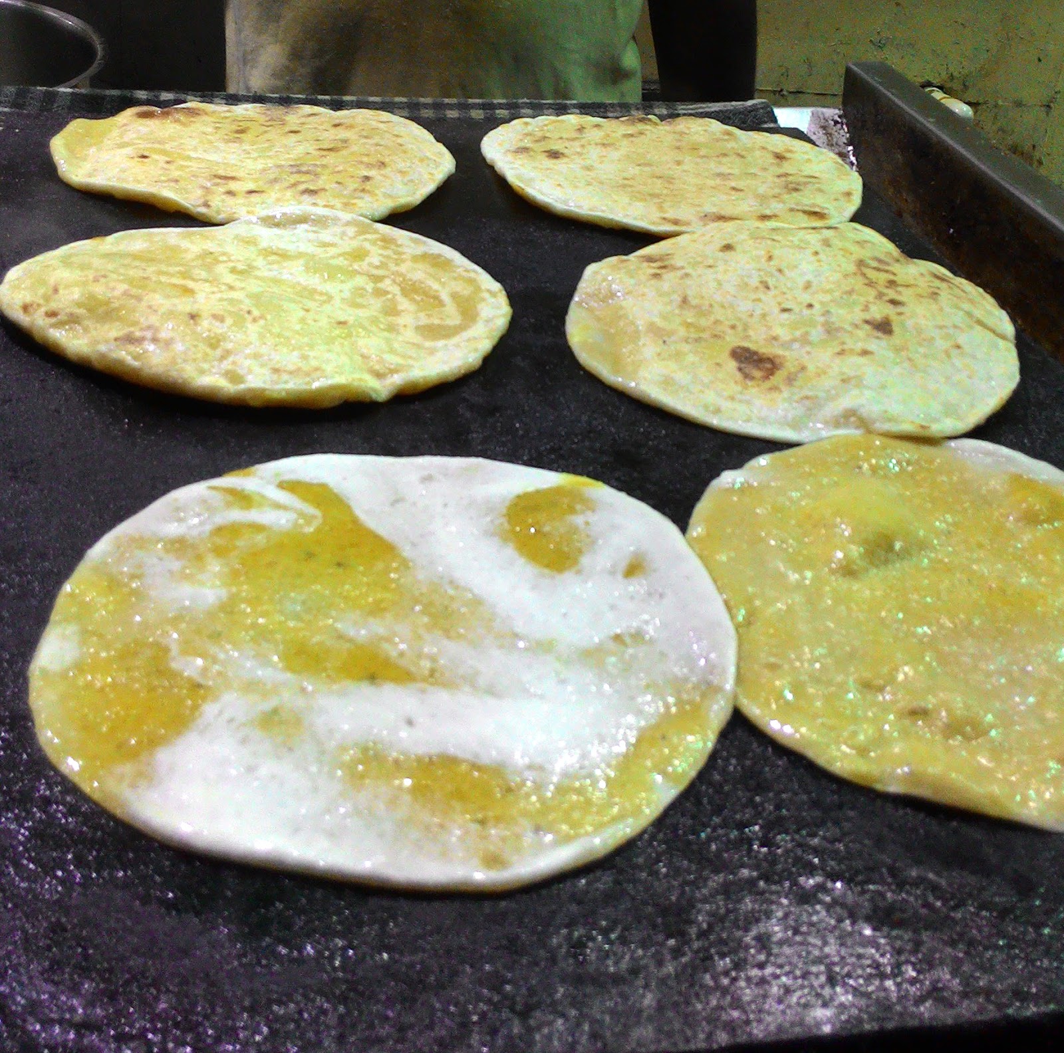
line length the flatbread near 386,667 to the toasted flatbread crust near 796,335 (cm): 28.1
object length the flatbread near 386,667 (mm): 237
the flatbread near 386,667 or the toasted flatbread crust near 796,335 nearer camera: flatbread
